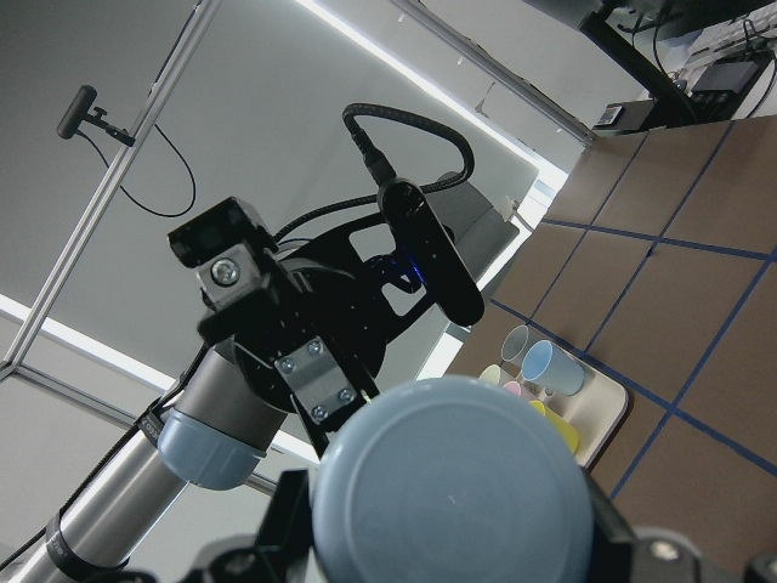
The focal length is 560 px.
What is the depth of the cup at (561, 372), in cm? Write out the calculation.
Real size ~ 10.4 cm
Opposite edges: (525, 354), (582, 383)
Size in the image = sqrt((582 - 525)**2 + (383 - 354)**2) = 64 px
Depth = focal length * real size / size in the image = 560 * 10.4 / 64 = 91.0 cm
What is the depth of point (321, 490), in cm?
12.5
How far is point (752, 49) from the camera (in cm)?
110.7
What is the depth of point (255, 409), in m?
0.393
